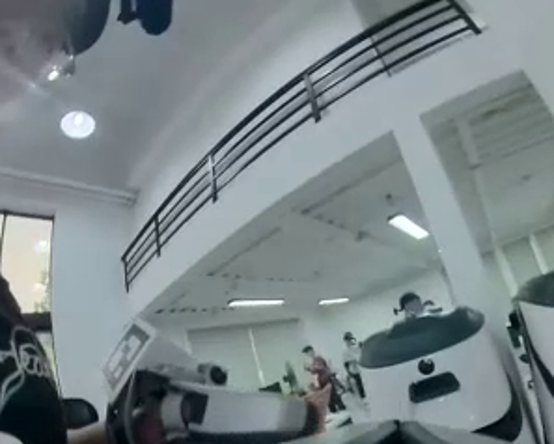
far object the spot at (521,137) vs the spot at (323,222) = spot at (323,222)
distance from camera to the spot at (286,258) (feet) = 13.7
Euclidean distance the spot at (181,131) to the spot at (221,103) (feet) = 2.7
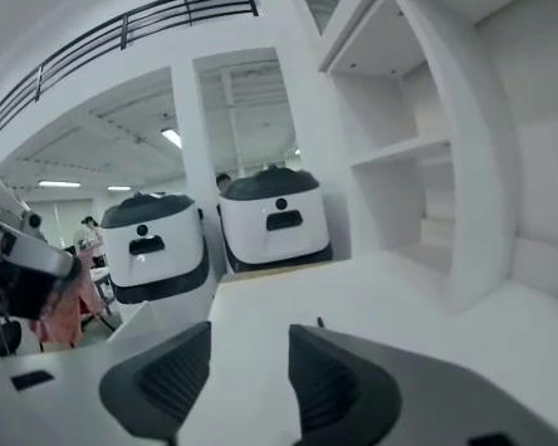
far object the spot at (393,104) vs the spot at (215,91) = spot at (215,91)
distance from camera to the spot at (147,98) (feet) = 6.0
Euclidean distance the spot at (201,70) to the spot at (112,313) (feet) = 9.3
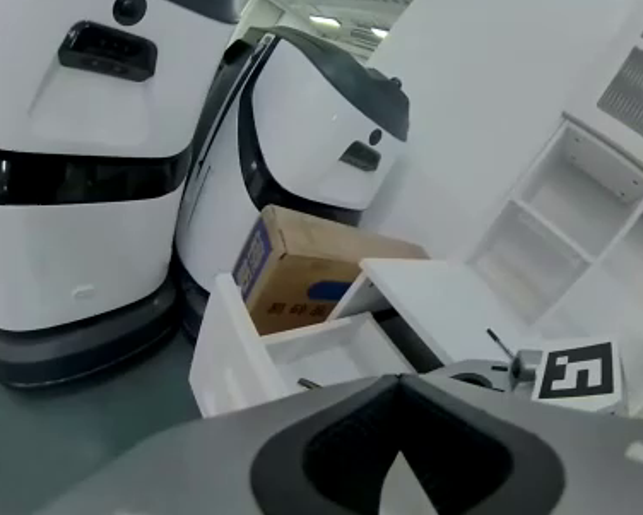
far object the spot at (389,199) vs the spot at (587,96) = spot at (389,199)
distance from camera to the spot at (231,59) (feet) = 2.5
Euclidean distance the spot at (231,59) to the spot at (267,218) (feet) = 2.2
